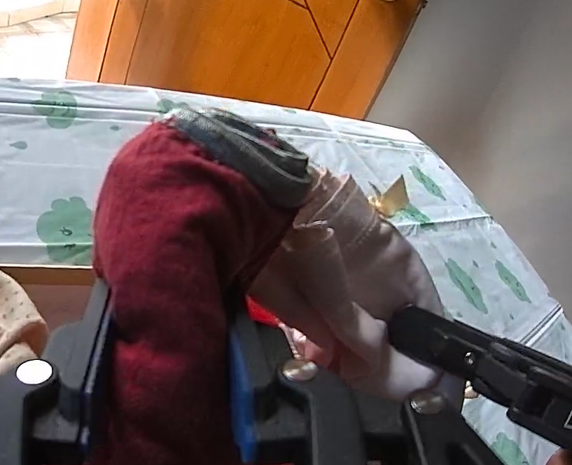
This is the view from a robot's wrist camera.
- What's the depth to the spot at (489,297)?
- 44.2 centimeters
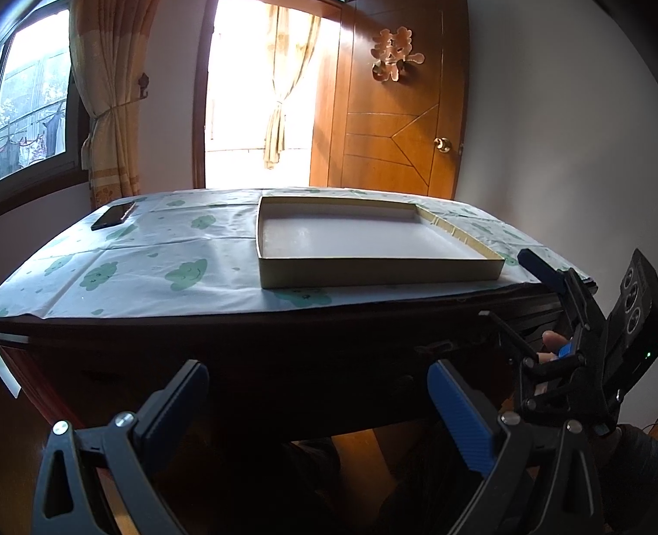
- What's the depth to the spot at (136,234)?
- 31.5 centimeters
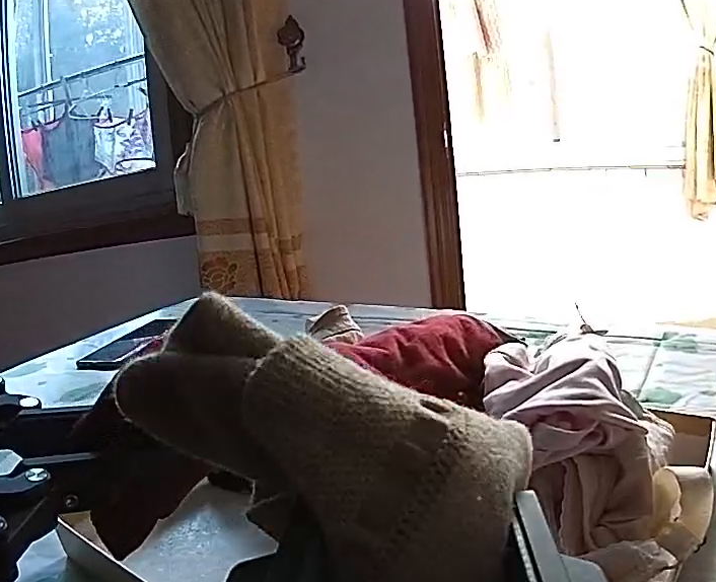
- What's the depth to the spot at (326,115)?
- 131.3 centimeters
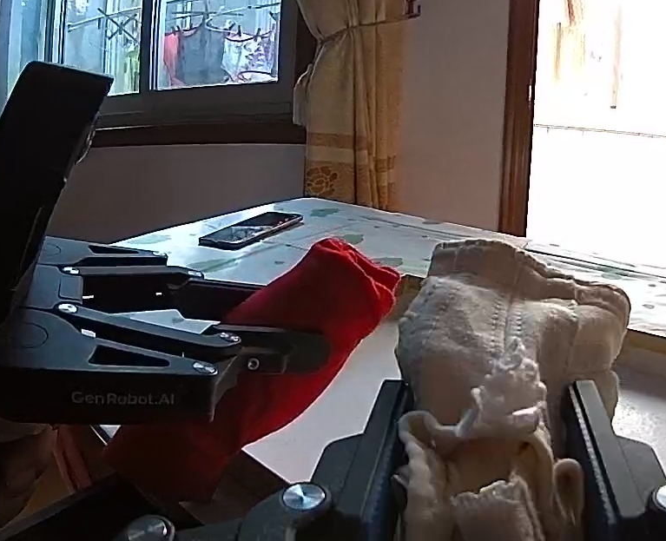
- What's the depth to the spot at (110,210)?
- 162.8 centimeters
